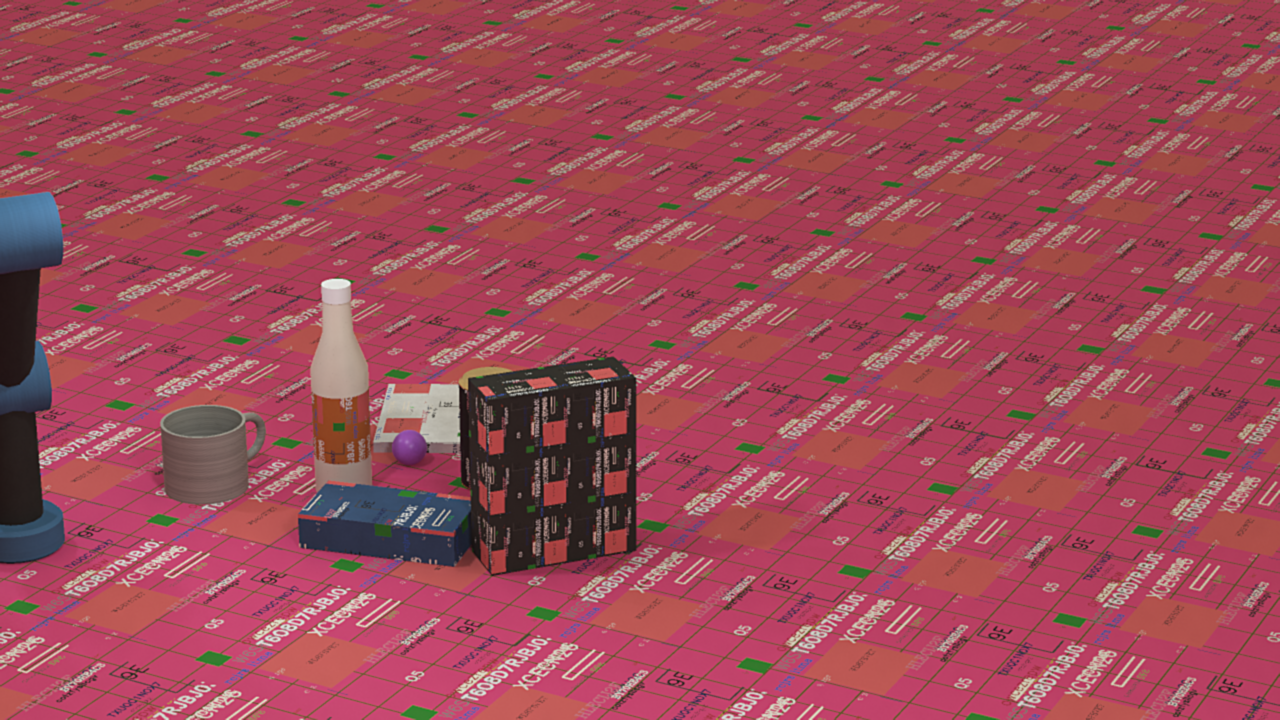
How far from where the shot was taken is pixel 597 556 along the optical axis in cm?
300.0

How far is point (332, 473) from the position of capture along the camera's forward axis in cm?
312.2

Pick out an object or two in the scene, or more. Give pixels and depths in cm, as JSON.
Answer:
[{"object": "bottle", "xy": [340, 395], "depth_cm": 308.8}, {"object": "ball", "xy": [409, 447], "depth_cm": 319.2}]

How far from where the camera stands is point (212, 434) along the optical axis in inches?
125.31

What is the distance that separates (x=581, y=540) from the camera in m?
2.986

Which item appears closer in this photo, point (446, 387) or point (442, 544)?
point (442, 544)

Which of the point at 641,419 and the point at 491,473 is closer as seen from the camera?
the point at 491,473

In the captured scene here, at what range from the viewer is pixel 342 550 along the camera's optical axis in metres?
3.008

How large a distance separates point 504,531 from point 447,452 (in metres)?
0.313

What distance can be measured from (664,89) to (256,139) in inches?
25.28

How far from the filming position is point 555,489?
2954mm

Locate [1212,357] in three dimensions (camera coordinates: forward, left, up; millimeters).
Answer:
(3507, -675, 3)

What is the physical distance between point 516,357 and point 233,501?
19.52 inches

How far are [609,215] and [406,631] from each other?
123.2 centimetres

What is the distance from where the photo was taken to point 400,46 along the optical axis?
186.73 inches

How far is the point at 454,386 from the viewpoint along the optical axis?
3390mm

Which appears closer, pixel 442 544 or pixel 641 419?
pixel 442 544

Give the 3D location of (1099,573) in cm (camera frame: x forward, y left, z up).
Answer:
(296.9, -45.9, -21.3)
